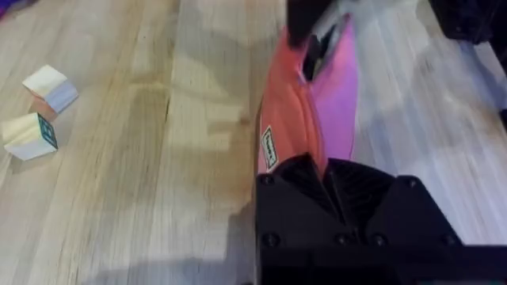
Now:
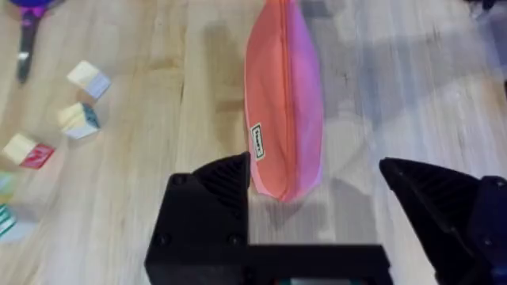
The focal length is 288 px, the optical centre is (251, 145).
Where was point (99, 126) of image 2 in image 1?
[57, 145]
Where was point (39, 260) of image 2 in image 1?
out of view
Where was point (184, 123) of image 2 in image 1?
[168, 144]
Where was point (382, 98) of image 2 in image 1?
[387, 125]
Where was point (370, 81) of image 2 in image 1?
[373, 107]
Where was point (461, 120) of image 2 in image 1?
[468, 149]
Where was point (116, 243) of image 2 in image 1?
out of view
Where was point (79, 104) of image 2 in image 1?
[35, 114]
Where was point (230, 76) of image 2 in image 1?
[224, 95]
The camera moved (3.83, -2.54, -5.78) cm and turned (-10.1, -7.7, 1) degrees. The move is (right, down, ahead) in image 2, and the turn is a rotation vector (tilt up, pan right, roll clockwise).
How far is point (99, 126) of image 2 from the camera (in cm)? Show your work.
Same point in image 1: (57, 145)
Lens distortion: small
Corrected for the turn = (57, 145) rotated by (10.1, 7.7, -1) degrees = (106, 98)
Shift in y = 98 - 126 = -28 px
Pixels from centre = 98 - 145 = -47 px
Depth = (focal length * move down - pixels from centre * move ahead) / shift = (288 * (-2.54) - (-47) * (-5.78)) / (-28) = (-731.52 - 271.66) / (-28) = -1003.18 / (-28) = 35.8 cm
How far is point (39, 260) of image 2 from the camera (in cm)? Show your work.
Same point in image 1: out of view, so can't triangulate
Depth: about 32.4 cm
